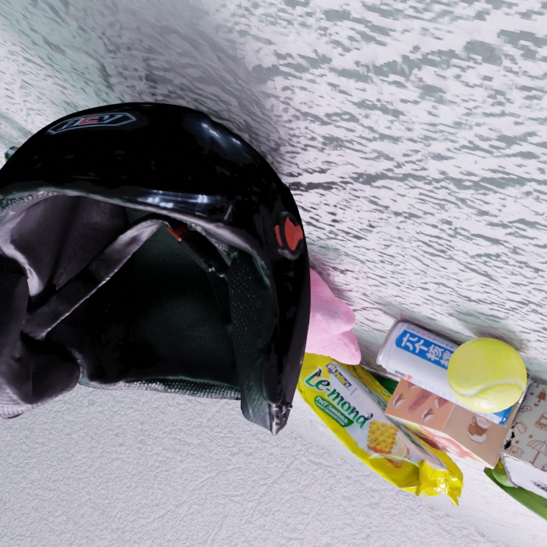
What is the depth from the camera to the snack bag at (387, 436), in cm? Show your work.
Opposite edges: (312, 354), (454, 505)
Physical span across the line of sight ≈ 26.0 cm
Span in pixels = √((454 − 312)² + (505 − 354)²) = 207 px
Focal length ≈ 700 px
Distance from the camera = focal length × physical span / span in pixels = 700 × 26.0 / 207 = 87.9 cm
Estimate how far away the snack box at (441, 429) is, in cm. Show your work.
Opposite edges: (388, 403), (504, 443)
Physical span across the line of sight ≈ 13.6 cm
Span in pixels = √((504 − 388)² + (443 − 403)²) = 123 px
Distance from the camera = focal length × physical span / span in pixels = 700 × 13.6 / 123 = 77.4 cm
